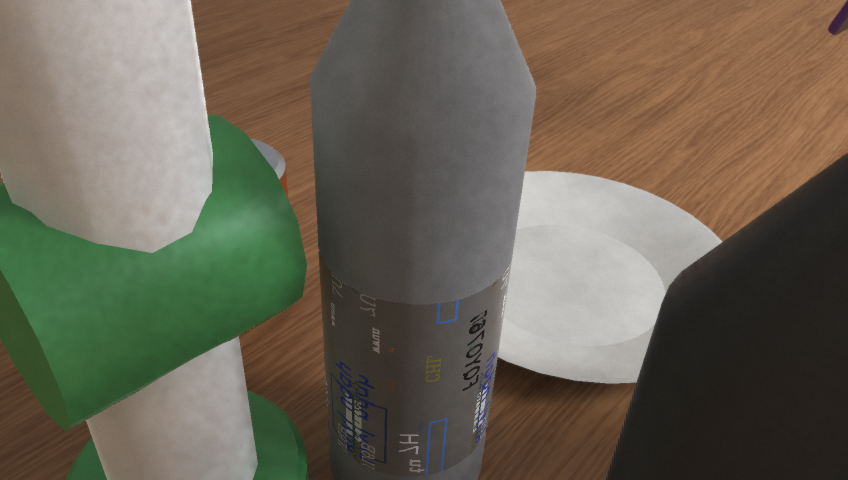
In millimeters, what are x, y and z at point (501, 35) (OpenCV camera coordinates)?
(27, -72, 259)

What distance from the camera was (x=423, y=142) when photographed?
25.2 centimetres

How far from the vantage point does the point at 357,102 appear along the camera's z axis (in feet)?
0.834

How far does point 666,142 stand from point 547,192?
190mm

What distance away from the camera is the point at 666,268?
0.564 metres

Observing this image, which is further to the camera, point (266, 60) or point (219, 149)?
point (266, 60)

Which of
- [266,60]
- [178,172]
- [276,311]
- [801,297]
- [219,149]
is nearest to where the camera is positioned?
[801,297]

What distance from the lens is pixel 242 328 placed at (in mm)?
289

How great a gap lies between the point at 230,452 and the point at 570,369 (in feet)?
0.717

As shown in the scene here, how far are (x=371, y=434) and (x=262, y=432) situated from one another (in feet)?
0.236

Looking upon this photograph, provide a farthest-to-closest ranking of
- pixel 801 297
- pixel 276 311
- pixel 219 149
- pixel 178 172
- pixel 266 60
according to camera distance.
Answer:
pixel 266 60 > pixel 276 311 > pixel 219 149 > pixel 178 172 > pixel 801 297

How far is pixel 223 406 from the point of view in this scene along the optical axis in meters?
0.315

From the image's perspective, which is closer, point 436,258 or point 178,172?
point 178,172

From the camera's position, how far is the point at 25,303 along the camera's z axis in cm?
22.5

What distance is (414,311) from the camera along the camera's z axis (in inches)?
11.76

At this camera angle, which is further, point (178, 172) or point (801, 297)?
point (178, 172)

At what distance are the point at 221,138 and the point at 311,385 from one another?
0.736 feet

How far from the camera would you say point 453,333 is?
311mm

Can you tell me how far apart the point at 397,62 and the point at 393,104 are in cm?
1.4

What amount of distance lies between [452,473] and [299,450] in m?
0.081

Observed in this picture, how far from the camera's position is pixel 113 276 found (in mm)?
241

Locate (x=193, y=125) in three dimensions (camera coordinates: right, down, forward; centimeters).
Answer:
(-7.7, -3.8, 24.4)

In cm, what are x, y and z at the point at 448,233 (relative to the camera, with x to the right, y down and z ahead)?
(0.9, -0.2, 27.7)
